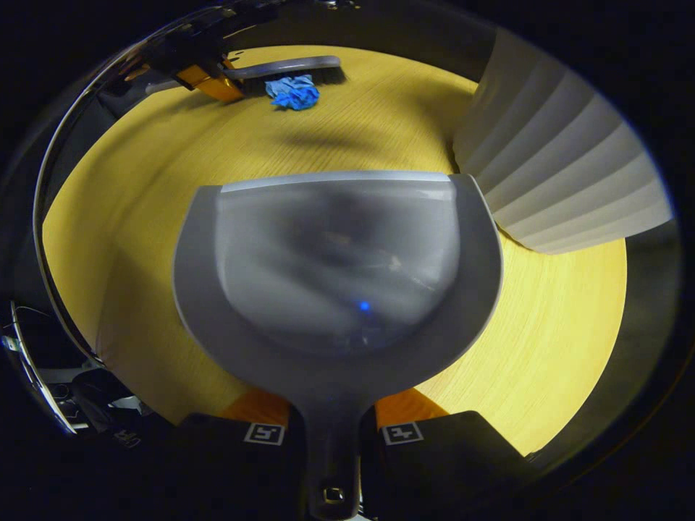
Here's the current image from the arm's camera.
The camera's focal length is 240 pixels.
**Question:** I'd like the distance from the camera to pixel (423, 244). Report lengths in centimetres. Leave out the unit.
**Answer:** 15.8

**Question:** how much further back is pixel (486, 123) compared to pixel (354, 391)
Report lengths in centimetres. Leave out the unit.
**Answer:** 2.5

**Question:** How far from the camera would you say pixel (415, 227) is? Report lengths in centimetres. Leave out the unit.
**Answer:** 16.0

